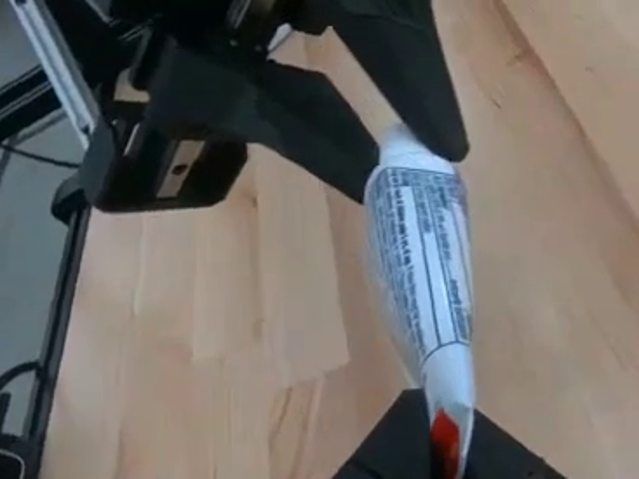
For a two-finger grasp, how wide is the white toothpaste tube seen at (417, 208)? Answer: 1.6 cm.
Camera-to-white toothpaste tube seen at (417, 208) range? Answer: 11.8 cm.
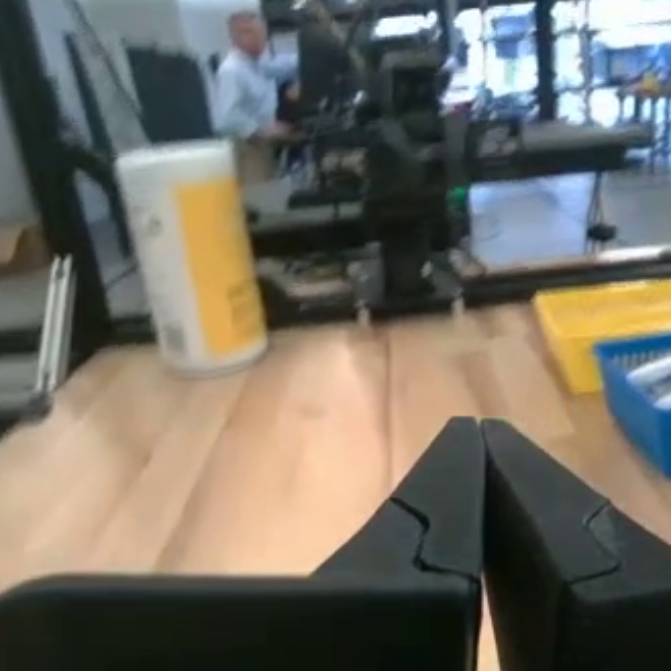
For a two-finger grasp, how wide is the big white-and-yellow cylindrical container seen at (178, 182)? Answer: 10.4 cm.
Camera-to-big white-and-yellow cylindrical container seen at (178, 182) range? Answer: 58.9 cm.
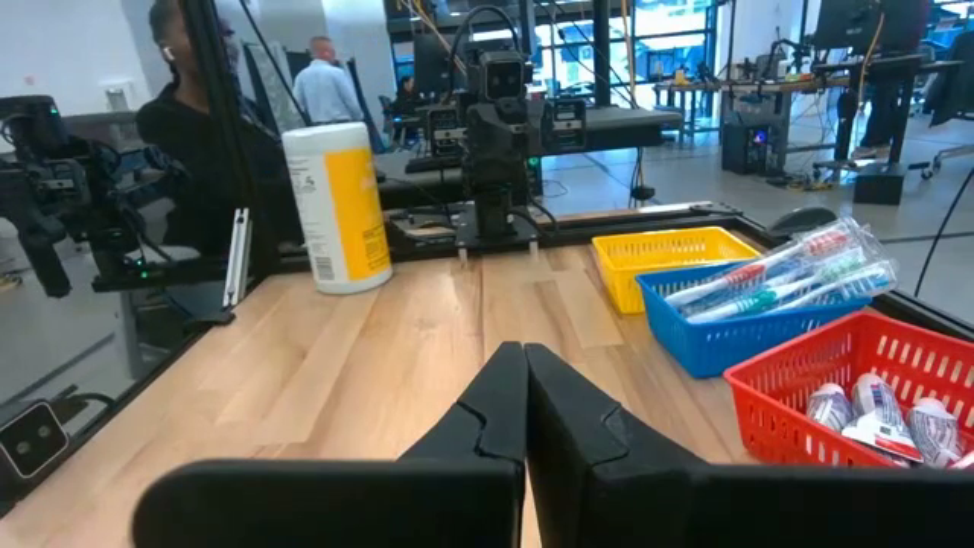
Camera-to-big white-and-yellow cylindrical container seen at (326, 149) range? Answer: 59.2 cm.
